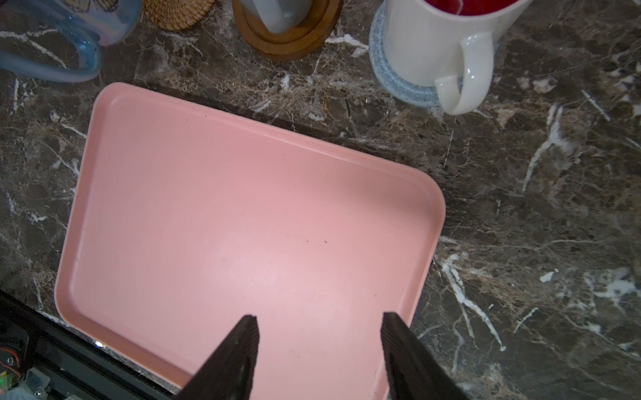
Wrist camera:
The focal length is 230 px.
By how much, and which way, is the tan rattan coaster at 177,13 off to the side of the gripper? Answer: 5.9 inches to the left
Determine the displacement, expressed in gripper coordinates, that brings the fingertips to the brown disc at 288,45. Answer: 1.1 inches to the left, then 4.5 inches up, then 7.5 inches forward
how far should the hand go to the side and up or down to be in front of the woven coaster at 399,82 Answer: 2.9 inches to the right, then 3.3 inches up
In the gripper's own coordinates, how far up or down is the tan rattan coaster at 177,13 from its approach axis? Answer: 5.7 inches up
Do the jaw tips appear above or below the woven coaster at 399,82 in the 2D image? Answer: below
